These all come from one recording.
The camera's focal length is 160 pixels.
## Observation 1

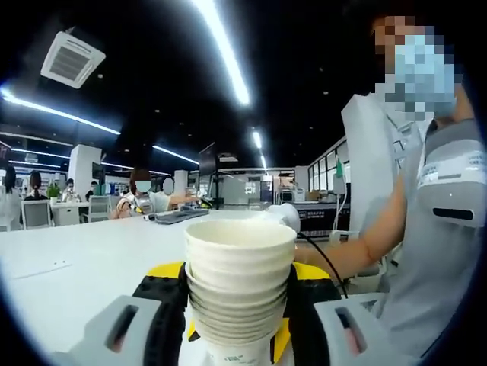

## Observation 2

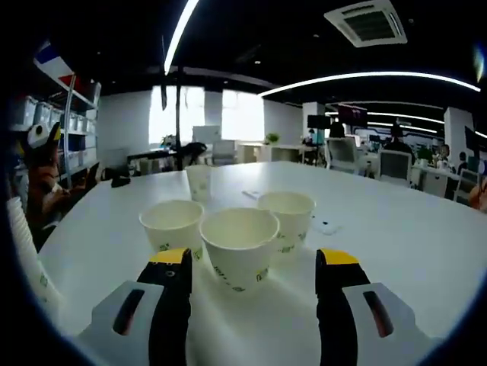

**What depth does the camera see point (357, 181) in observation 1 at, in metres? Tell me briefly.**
Roughly 2.19 meters.

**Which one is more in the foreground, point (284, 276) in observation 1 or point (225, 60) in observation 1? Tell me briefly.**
That would be point (284, 276) in observation 1.

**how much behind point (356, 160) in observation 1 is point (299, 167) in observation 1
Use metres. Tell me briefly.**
Around 4.16 meters, I think.

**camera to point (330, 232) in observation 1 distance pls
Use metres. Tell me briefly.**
Looks like 2.66 meters.

